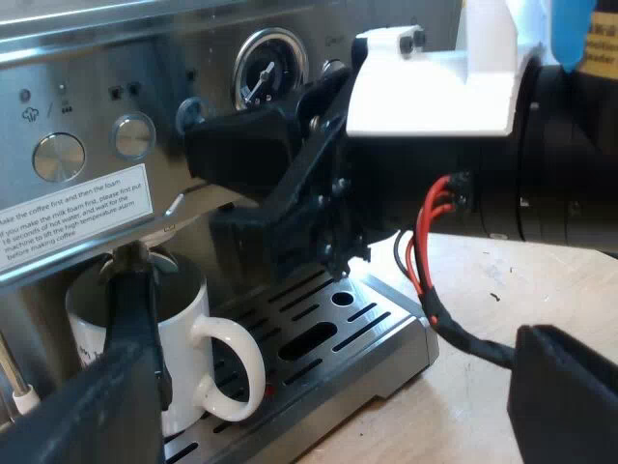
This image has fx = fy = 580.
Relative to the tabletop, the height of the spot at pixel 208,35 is 30.4 cm.
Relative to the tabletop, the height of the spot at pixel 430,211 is 28.3 cm.
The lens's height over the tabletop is 37.1 cm.
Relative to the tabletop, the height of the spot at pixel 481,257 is 0.0 cm.
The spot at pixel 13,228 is 25.0 cm above the tabletop.
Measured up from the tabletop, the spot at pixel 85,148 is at 27.2 cm.
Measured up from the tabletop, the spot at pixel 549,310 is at 0.0 cm.
